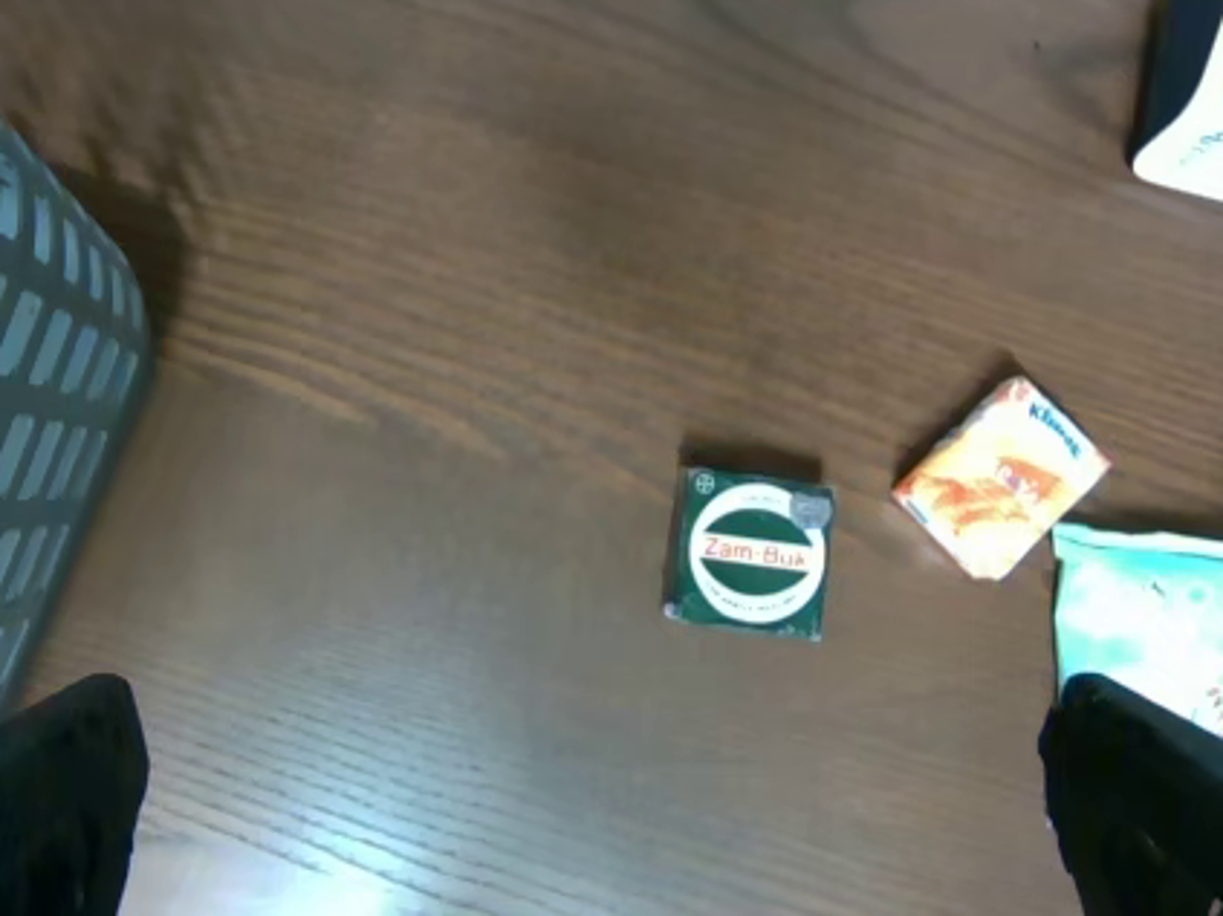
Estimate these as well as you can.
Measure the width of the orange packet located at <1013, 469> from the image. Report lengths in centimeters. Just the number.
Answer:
7.5
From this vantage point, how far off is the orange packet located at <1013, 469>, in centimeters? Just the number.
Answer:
38.9
